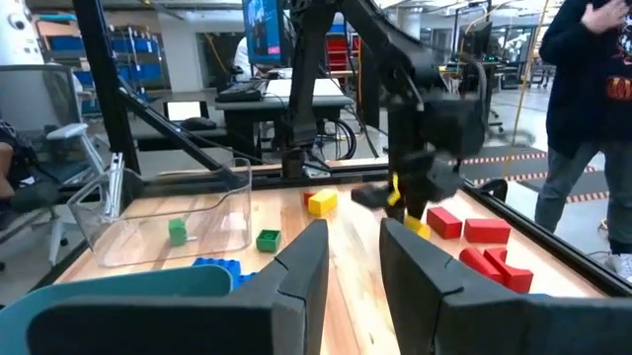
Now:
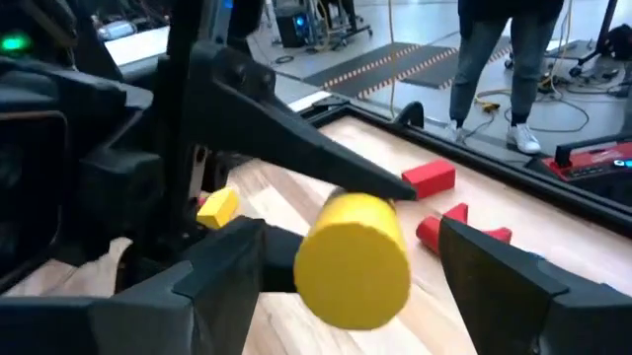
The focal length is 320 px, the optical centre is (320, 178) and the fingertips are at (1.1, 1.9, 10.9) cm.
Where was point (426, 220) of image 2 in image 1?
[467, 249]
